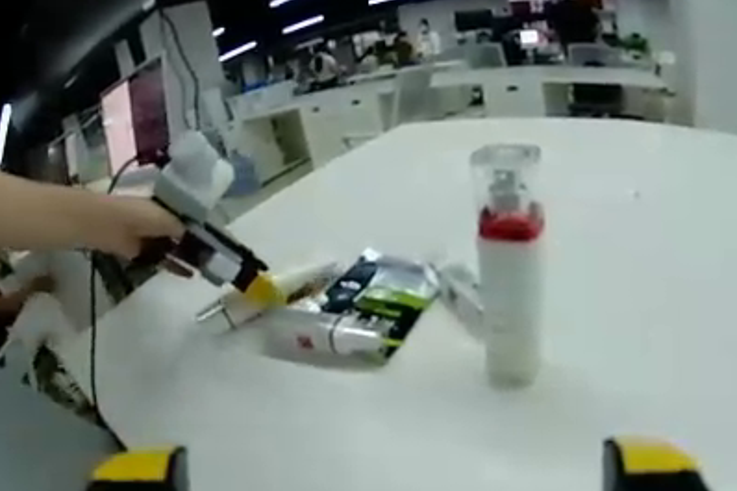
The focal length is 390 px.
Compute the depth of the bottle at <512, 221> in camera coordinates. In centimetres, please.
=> 21.3
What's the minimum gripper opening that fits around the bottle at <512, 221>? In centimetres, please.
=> 3.8
